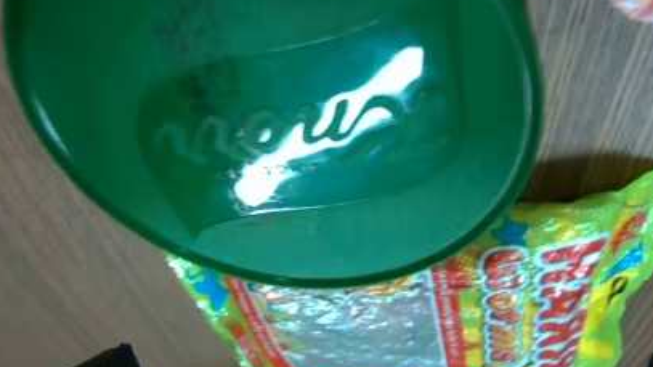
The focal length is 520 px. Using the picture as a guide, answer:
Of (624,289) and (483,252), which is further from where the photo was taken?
(624,289)

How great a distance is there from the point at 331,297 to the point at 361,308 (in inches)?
0.49

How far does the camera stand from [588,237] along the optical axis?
0.163m

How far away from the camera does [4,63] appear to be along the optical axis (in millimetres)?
179

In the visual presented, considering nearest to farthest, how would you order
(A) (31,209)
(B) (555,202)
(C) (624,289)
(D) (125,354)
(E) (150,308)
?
(D) (125,354) → (B) (555,202) → (C) (624,289) → (A) (31,209) → (E) (150,308)

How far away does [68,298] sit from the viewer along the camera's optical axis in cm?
27.8

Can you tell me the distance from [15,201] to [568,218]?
0.708 ft

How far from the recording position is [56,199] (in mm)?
224

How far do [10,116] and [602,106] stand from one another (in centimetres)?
20.0

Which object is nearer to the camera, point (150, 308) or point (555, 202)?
point (555, 202)

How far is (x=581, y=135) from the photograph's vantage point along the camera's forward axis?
160 mm

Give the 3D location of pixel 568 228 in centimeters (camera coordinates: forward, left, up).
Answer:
(16.2, -7.9, -1.5)

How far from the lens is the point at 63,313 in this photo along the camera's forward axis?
0.949 ft

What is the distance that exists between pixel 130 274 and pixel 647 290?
0.233m

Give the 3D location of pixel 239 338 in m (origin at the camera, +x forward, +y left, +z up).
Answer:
(0.227, 0.036, -0.066)

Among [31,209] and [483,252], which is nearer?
[483,252]

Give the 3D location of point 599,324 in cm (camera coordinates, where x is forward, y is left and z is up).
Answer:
(21.0, -11.7, -6.1)

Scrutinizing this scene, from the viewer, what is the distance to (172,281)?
253 millimetres

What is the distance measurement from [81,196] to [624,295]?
0.740 ft

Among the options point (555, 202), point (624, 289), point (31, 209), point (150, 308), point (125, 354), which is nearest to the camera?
point (125, 354)

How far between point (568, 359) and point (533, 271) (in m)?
0.066

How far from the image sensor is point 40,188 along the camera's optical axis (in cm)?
22.0

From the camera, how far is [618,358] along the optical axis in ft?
0.772
